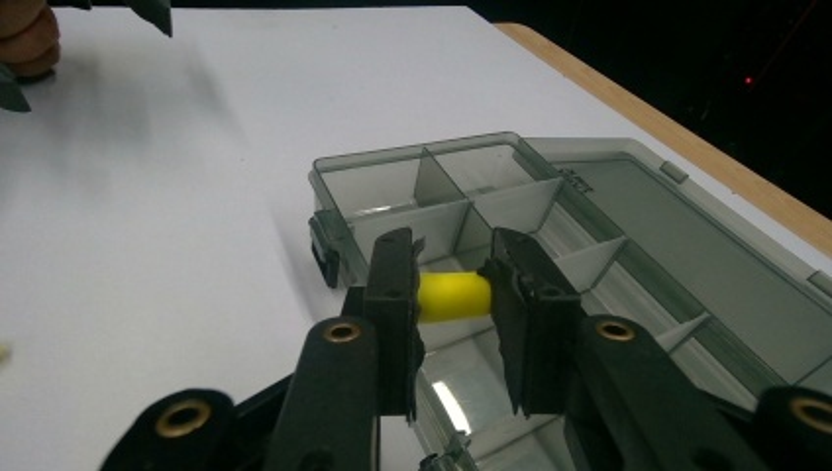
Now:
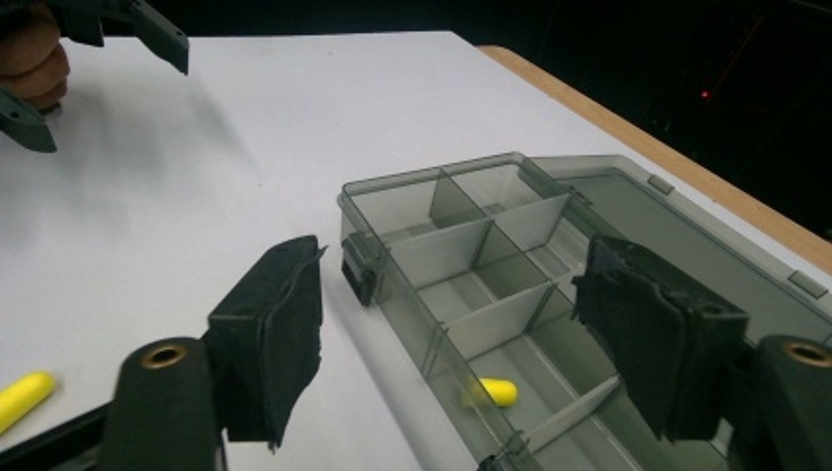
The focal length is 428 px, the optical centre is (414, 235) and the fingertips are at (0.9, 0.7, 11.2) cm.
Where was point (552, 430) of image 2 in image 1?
[507, 432]
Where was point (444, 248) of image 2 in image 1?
[418, 230]
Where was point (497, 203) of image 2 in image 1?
[490, 185]
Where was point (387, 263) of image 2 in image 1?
[349, 244]
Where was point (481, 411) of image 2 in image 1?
[428, 406]
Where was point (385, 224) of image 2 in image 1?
[367, 203]
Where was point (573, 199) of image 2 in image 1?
[567, 183]
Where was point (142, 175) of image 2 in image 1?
[128, 144]
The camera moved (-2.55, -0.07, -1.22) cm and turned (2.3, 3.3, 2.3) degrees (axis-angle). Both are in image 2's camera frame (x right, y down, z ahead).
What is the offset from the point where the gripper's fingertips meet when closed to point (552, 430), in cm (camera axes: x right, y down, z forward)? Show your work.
Match in image 1: (507, 432)
Lens distortion: small
Corrected for the turn = (507, 432) rotated by (-2.3, -3.3, -2.3) degrees = (491, 447)
Shift in x = 491 - 552 = -61 px
Pixels from centre = 491 - 414 = 77 px
Depth = (focal length * move right - pixels from centre * move ahead) / shift = (428 * (-2.55) - 77 * (-1.22)) / (-61) = (-1091.4 - (-93.94)) / (-61) = -997.46 / (-61) = 16.4 cm
Right of the camera = (x - centre x) * depth / focal length = (552 - 414) * 16.4 / 428 = 5.3 cm
Down from the camera = (y - centre y) * depth / focal length = (430 - 235) * 16.4 / 428 = 7.5 cm
Offset = (right, down, depth) - fingertips = (5.3, 7.5, 16.4) - (0.9, 0.7, 11.2) = (4.4, 6.8, 5.2) cm
Between the fingers? no
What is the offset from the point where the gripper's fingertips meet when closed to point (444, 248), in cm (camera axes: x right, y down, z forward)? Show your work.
Match in image 1: (418, 230)
Lens distortion: small
Corrected for the turn = (418, 230) rotated by (-2.3, -3.3, -2.3) degrees = (393, 248)
Shift in x = 393 - 444 = -51 px
Pixels from centre = 393 - 414 = -21 px
Depth = (focal length * move right - pixels from centre * move ahead) / shift = (428 * (-2.55) - (-21) * (-1.22)) / (-51) = (-1091.4 - 25.62) / (-51) = -1117.02 / (-51) = 21.9 cm
Right of the camera = (x - centre x) * depth / focal length = (444 - 414) * 21.9 / 428 = 1.5 cm
Down from the camera = (y - centre y) * depth / focal length = (248 - 235) * 21.9 / 428 = 0.7 cm
Offset = (right, down, depth) - fingertips = (1.5, 0.7, 21.9) - (0.9, 0.7, 11.2) = (0.6, 0.0, 10.7) cm
Between the fingers? no
